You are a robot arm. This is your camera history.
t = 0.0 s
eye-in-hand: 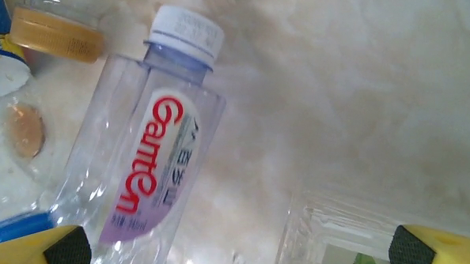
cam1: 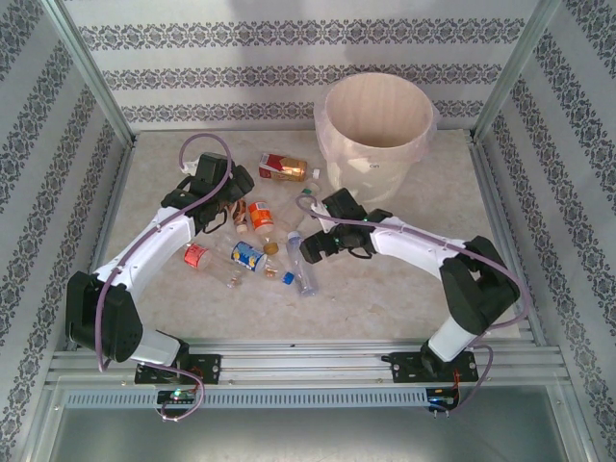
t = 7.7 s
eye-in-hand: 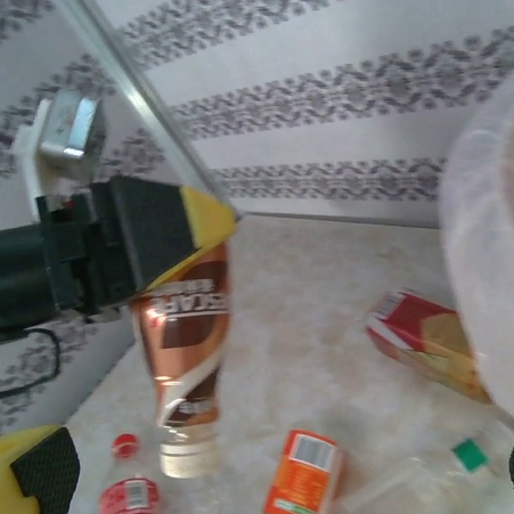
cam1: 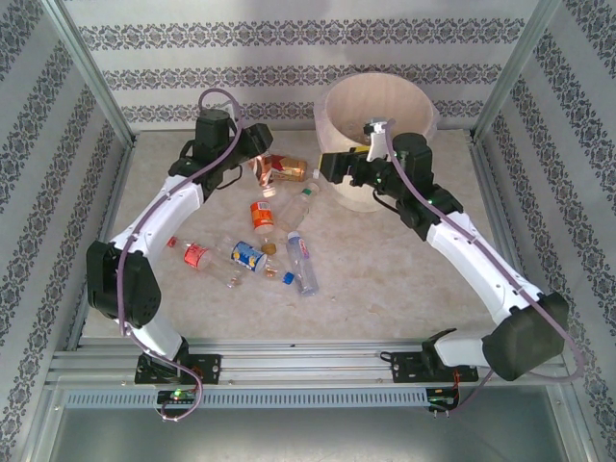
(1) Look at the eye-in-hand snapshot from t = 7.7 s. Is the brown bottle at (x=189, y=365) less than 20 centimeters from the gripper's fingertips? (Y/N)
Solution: Y.
